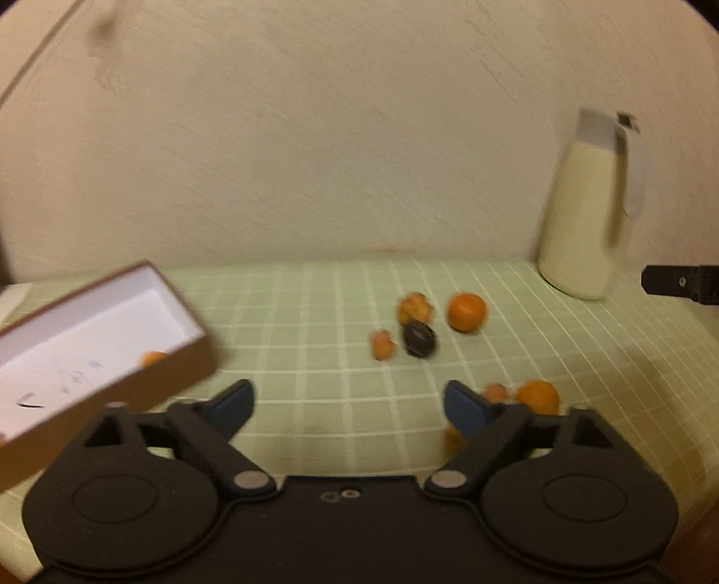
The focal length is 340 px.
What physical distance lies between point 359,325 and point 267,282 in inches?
5.65

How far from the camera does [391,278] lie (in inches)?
17.02

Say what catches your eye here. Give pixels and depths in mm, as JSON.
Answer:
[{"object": "lumpy yellow fruit", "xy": [415, 308], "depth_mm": 331}, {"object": "white box", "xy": [80, 324], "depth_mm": 328}, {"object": "dark fruit", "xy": [419, 340], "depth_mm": 298}]

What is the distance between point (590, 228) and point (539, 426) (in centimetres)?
40.1

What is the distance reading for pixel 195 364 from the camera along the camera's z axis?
26.1cm

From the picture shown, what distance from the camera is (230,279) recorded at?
1.395 ft

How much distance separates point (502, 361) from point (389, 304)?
14.4 cm

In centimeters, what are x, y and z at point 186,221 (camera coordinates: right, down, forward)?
(-24.3, -12.5, 43.8)

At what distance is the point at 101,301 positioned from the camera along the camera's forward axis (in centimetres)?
34.6

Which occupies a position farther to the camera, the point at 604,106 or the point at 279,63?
the point at 604,106

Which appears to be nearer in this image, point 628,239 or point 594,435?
point 594,435

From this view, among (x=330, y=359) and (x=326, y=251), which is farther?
(x=326, y=251)

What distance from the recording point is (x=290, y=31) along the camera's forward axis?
1.027 feet

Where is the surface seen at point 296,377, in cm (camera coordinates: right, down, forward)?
(-4.9, 6.2, 28.7)

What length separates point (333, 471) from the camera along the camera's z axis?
21.2cm

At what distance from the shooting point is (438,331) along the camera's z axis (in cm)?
34.6

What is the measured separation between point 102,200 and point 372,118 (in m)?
0.424

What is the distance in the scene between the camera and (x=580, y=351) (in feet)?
1.039
